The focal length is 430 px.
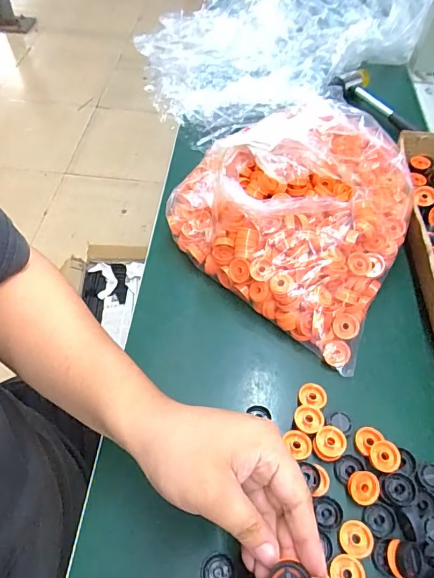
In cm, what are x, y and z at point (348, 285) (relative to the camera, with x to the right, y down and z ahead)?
(13.6, -0.4, 44.2)

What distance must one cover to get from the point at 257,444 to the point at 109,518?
17.6 cm

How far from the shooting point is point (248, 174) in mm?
497

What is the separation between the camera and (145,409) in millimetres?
275

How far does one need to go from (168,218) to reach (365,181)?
0.23 meters

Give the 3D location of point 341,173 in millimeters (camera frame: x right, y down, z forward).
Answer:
(133, -123, 457)

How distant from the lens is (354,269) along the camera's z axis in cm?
44.4

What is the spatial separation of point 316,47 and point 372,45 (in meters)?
0.10

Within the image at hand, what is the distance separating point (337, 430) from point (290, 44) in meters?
0.60

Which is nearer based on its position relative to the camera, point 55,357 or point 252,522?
point 252,522

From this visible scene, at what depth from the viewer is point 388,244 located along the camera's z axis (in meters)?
0.46

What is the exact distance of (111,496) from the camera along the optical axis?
35.8 centimetres

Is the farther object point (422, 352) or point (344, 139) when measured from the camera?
point (344, 139)

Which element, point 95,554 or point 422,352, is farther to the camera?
point 422,352

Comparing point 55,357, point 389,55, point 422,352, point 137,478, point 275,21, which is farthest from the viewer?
point 389,55

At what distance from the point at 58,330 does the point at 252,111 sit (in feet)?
1.53

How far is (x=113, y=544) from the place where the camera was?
34.0cm

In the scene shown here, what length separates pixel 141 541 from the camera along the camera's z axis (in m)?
0.34

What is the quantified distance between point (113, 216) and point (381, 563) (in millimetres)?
1520

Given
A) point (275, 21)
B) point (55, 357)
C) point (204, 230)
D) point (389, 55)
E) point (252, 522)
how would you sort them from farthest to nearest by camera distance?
point (389, 55), point (275, 21), point (204, 230), point (55, 357), point (252, 522)

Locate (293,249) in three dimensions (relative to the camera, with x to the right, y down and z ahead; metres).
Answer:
(0.078, -0.040, 0.436)

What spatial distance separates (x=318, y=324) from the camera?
1.390ft

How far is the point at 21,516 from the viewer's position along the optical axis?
310 mm
